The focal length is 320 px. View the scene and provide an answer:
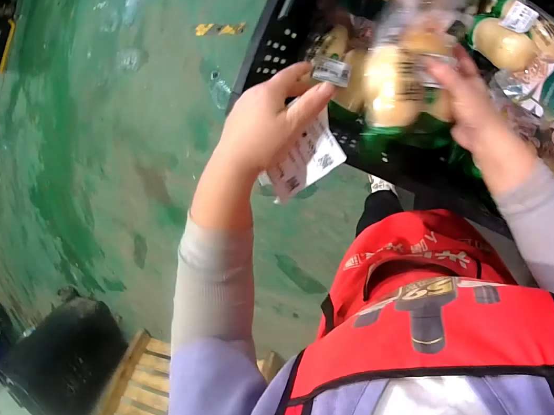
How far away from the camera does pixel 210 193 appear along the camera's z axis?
0.945ft

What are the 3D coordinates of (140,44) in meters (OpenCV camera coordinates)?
(-0.663, -0.725, 1.248)

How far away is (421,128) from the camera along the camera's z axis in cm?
33.8

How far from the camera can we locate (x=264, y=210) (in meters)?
1.355

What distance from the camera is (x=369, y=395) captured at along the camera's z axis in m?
0.184

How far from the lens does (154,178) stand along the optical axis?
1473mm

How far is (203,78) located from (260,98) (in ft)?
3.555

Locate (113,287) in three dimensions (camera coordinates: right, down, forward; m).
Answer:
(-1.091, 0.494, 1.873)

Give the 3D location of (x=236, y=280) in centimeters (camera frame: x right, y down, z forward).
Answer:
(-4.2, 7.0, 31.2)

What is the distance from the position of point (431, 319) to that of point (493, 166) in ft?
0.630

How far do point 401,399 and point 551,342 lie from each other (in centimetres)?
11.5

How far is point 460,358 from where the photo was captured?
17.4cm

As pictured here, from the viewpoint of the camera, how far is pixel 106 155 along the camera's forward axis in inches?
59.28

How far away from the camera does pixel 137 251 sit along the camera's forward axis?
1677mm

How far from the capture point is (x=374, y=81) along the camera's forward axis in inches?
12.29

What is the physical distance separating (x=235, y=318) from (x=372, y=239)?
1.555 ft

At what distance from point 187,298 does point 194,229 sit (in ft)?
0.234

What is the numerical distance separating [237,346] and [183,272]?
0.093m
